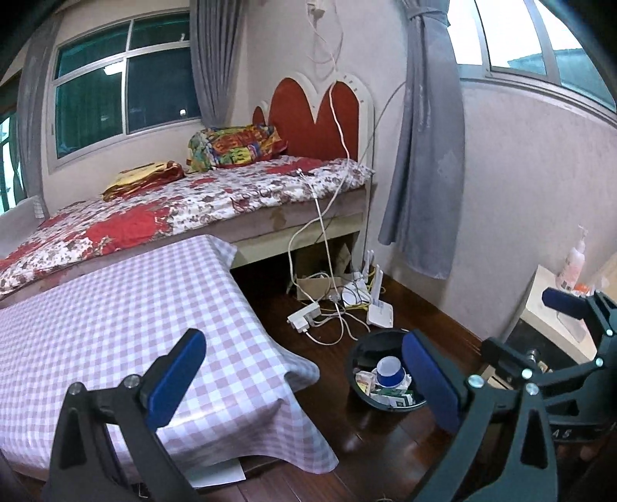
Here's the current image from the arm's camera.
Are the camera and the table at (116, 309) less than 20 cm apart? no
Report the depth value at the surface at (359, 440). 51.8 cm
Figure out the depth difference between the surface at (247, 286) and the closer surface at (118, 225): 58.9 cm
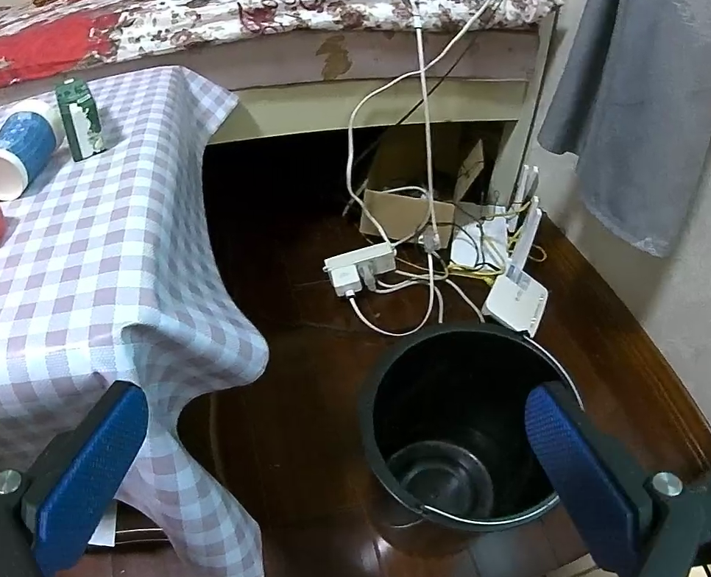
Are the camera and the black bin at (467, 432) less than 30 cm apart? no
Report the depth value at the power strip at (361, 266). 85.8 cm
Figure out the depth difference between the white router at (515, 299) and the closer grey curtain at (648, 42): 41.4 cm
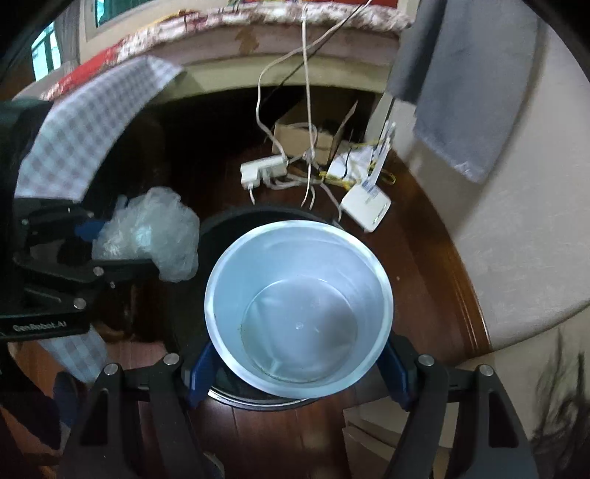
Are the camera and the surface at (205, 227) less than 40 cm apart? yes
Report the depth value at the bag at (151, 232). 12.3 cm
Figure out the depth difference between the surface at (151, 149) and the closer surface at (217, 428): 16.1 cm
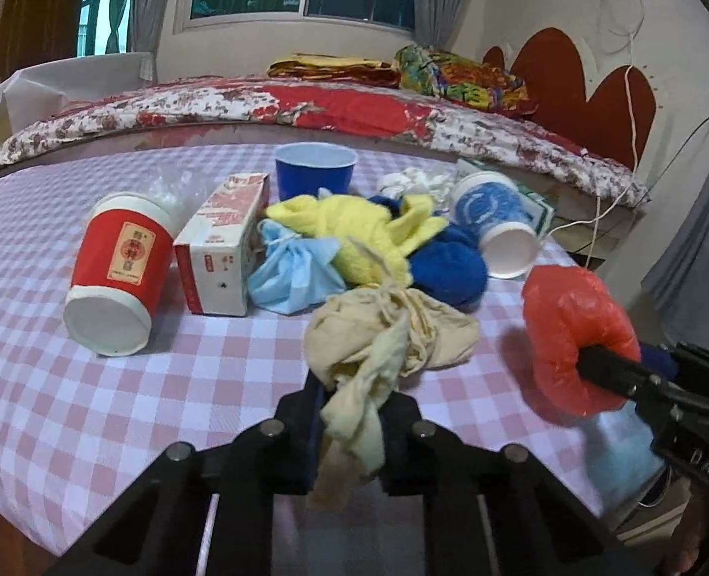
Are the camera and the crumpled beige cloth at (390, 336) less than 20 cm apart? yes
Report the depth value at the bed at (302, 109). 46.5 cm
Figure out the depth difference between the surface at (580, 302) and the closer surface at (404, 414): 2.6 cm
